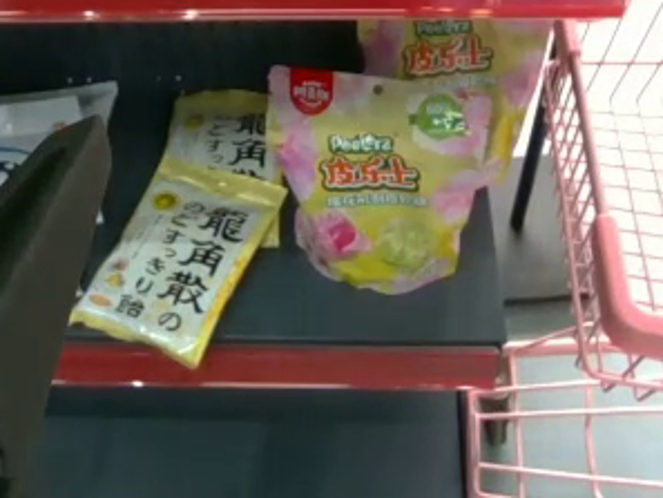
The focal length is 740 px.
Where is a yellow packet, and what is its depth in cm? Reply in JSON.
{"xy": [150, 302], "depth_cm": 63.6}
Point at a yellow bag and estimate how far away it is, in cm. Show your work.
Pixel: (380, 137)
Endpoints: (286, 174), (475, 195)
Size in pixels = sqrt((475 - 286)^2 + (195 - 174)^2) = 190 px
True size ≈ 15.2 cm
Depth = focal length * true size / size in pixels = 740 * 15.2 / 190 = 59.2 cm
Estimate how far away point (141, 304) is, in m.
0.635
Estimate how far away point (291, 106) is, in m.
0.578
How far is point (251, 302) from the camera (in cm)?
66.2
